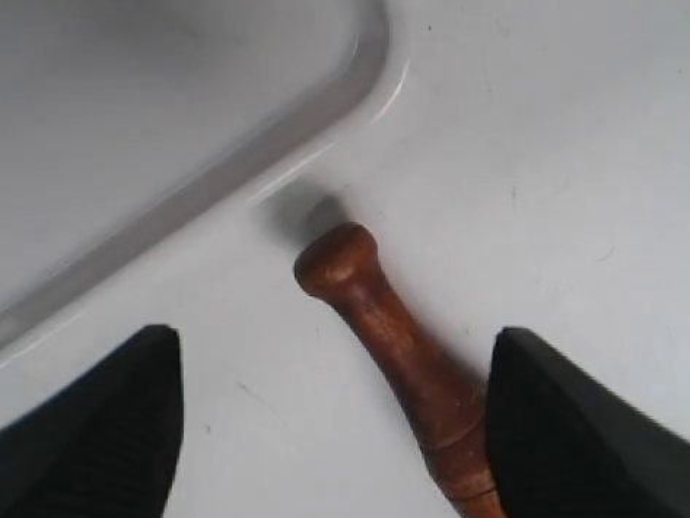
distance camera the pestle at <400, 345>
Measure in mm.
Roughly 201 millimeters from the viewpoint.
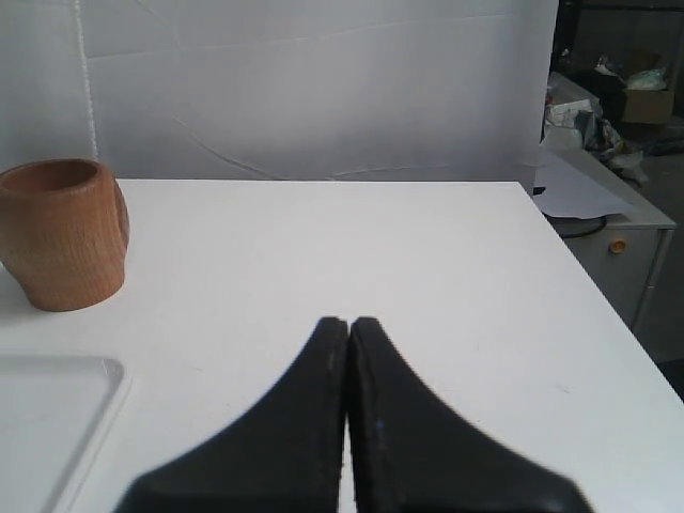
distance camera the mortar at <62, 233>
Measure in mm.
Roughly 416 millimeters from the viewpoint.
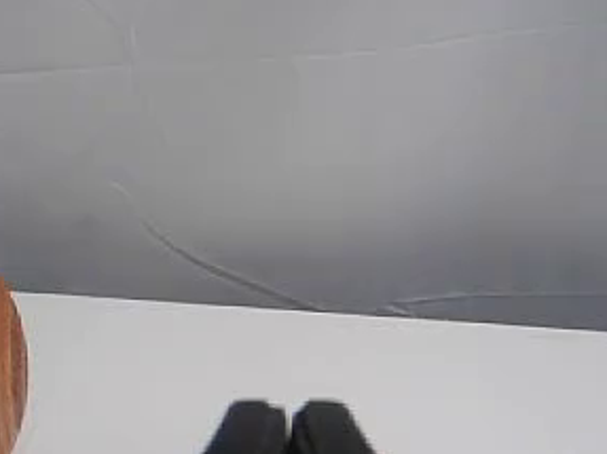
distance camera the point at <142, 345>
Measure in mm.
Roughly 678 millimeters from the viewpoint.
